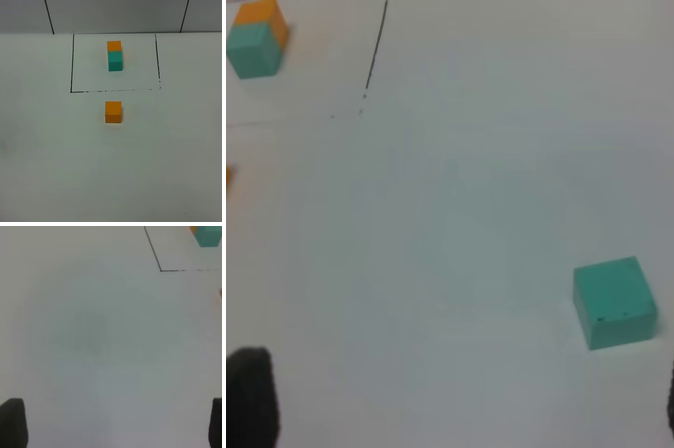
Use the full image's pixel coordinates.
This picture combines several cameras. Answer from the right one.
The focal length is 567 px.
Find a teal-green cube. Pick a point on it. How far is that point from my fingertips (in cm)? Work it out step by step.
Where the fingertips would meet: at (461, 366), depth ≈ 12.0 cm
Teal-green cube: at (615, 301), depth ≈ 35.0 cm
Forward = object depth − fingertip depth = 35.0 − 12.0 = 23.0 cm
Right of the fingertips ≈ 9.9 cm
Down from the fingertips ≈ 1.7 cm
Total distance = √(forward² + right² + down²) = √(23.0² + 9.9² + 1.7²) = 25.1 cm
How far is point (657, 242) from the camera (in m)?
0.410
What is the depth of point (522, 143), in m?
0.490
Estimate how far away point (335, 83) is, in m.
0.581
